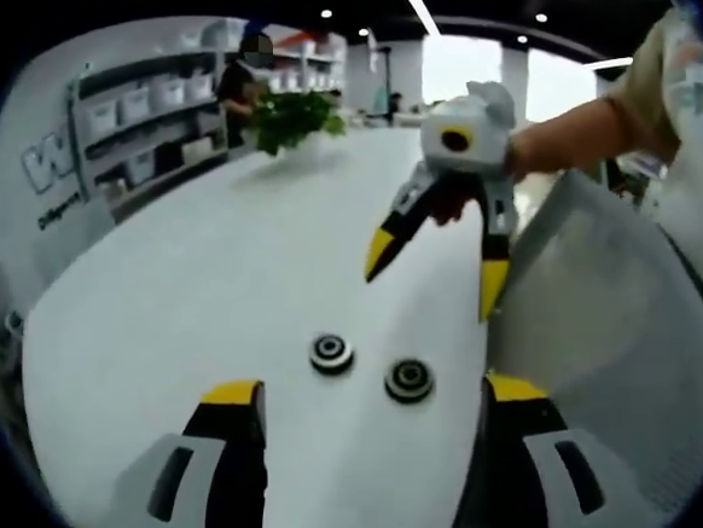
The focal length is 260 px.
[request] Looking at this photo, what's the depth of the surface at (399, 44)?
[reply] around 351.0 centimeters
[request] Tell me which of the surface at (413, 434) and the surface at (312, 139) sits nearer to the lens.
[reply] the surface at (413, 434)
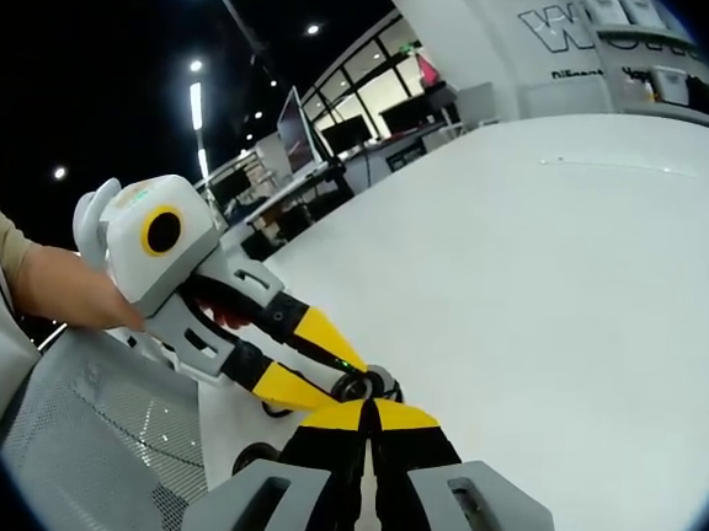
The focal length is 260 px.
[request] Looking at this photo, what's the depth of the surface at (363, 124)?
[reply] around 235.4 centimeters
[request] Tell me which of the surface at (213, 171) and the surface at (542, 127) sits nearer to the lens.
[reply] the surface at (542, 127)
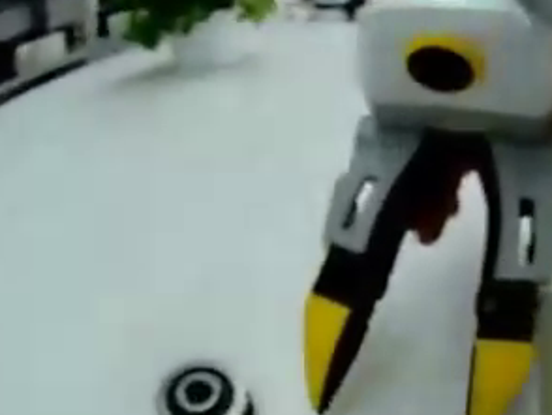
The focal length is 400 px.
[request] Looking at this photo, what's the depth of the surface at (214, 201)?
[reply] around 33.4 centimeters
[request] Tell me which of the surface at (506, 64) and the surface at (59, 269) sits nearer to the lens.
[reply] the surface at (506, 64)
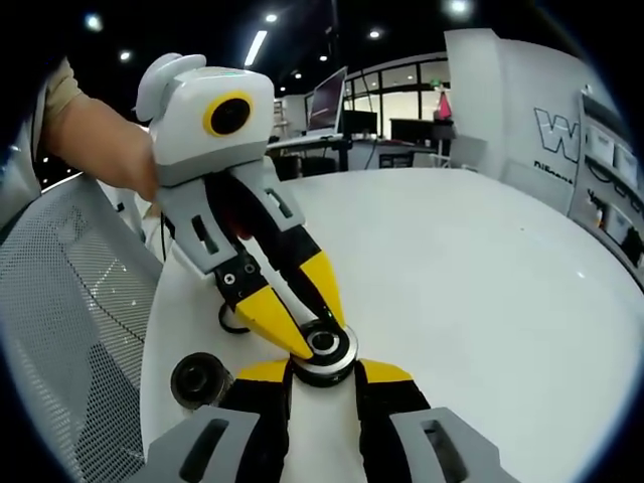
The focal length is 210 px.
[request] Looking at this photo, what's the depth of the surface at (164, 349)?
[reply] around 12.7 centimeters
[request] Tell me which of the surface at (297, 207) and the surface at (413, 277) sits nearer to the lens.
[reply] the surface at (297, 207)
